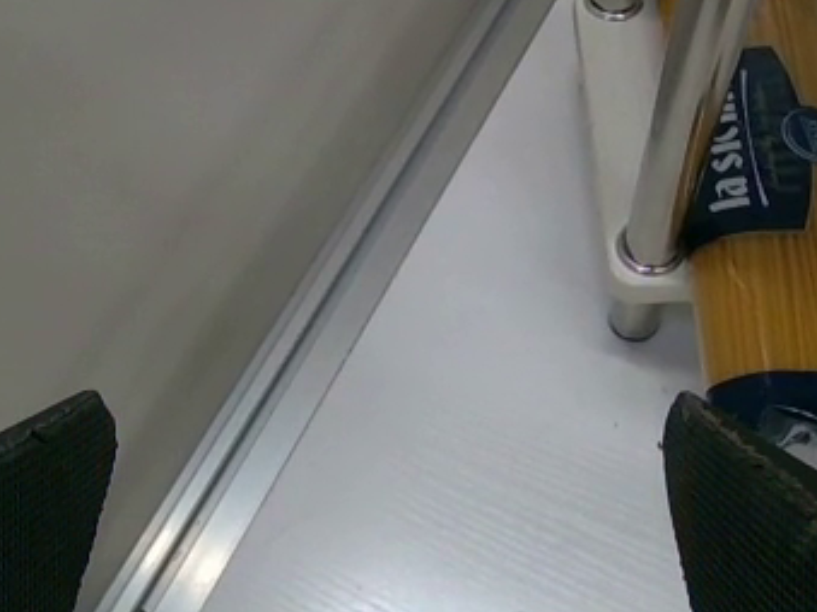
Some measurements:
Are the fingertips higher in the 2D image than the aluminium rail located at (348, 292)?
no
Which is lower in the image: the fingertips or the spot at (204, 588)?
the spot at (204, 588)
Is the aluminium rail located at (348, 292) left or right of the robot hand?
left
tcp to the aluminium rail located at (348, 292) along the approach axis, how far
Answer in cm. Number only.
24.0
